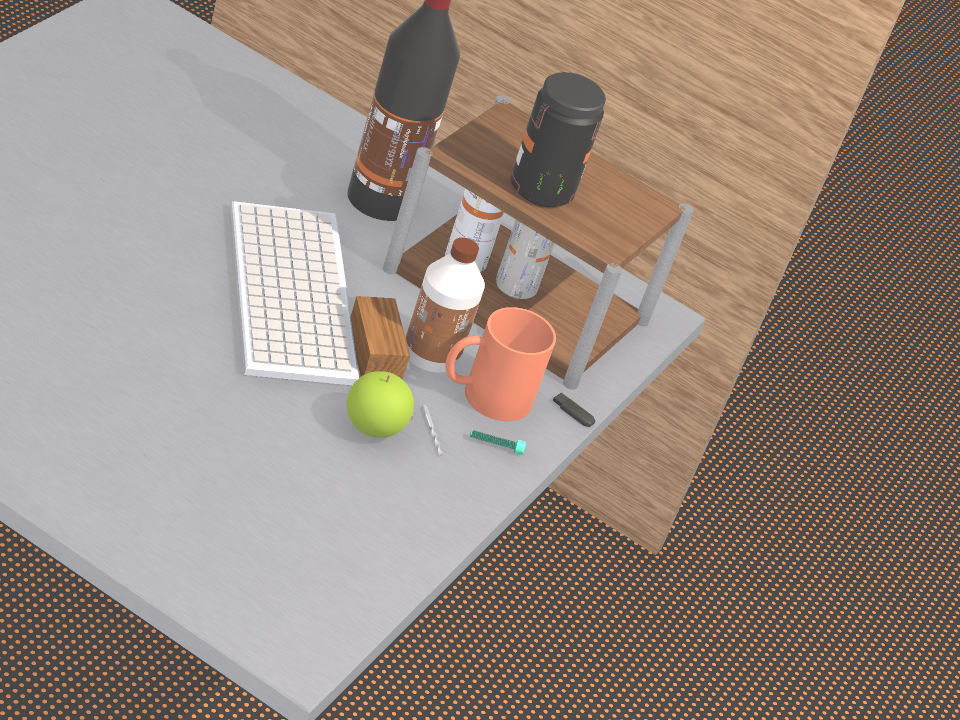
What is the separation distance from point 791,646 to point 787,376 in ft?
2.073

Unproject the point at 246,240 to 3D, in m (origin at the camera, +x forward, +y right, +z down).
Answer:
(2.618, -0.278, -0.142)

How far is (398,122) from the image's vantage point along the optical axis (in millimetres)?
2650

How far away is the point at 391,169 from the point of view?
2.694 meters

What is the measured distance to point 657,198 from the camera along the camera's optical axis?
8.570ft

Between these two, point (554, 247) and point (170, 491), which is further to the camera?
point (554, 247)

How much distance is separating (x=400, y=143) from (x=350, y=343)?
0.934 feet

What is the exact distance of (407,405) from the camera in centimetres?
241.4

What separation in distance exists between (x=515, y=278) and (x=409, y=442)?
29.9cm

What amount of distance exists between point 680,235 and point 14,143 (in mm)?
813

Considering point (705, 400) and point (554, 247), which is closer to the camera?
point (554, 247)

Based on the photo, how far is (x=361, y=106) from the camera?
127.49 inches

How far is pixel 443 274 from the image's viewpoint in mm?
2481

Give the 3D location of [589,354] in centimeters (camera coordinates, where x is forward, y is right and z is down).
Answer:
(256.1, 12.7, -0.6)

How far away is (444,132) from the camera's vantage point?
3179 mm

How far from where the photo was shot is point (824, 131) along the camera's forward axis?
2849 mm

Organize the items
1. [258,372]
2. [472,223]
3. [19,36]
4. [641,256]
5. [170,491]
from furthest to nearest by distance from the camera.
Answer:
[641,256] > [19,36] > [472,223] > [258,372] > [170,491]
